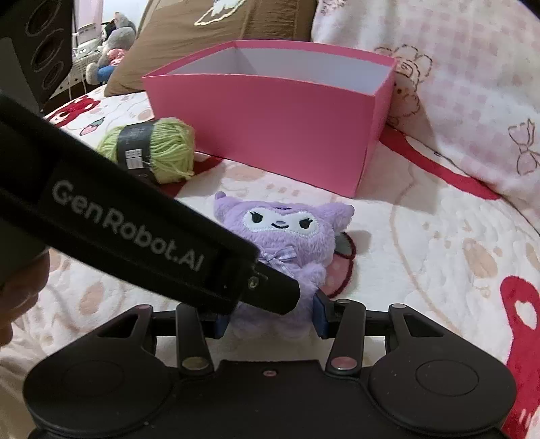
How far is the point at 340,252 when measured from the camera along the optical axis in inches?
7.70

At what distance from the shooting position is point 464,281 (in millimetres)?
164

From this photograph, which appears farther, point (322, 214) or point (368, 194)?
point (368, 194)

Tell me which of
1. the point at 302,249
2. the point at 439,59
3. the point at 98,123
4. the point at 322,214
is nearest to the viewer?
the point at 302,249

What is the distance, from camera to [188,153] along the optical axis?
0.803 feet

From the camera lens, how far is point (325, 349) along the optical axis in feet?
0.477

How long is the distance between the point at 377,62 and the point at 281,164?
0.737 ft

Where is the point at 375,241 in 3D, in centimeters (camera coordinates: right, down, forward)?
(9.0, 0.6, 19.9)

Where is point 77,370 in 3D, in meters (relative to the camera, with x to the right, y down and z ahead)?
(-0.049, 0.035, 0.043)

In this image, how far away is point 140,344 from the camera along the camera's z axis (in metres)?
0.061

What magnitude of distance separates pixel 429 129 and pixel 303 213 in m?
0.277

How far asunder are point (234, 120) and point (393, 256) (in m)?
0.200

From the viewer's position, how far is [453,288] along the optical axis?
162 millimetres

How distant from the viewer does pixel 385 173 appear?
25.6 centimetres

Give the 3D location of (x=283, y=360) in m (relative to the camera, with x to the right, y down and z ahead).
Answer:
(0.009, 0.079, 0.142)

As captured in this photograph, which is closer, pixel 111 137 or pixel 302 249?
pixel 302 249

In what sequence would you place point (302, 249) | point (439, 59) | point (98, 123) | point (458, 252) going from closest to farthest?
point (302, 249)
point (458, 252)
point (439, 59)
point (98, 123)

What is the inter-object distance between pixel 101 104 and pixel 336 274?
77.6 centimetres

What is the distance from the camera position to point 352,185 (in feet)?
0.739

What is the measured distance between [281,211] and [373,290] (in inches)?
3.51

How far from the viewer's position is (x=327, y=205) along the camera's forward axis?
169 millimetres

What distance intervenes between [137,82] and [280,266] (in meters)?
0.683

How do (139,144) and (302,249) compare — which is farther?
(139,144)
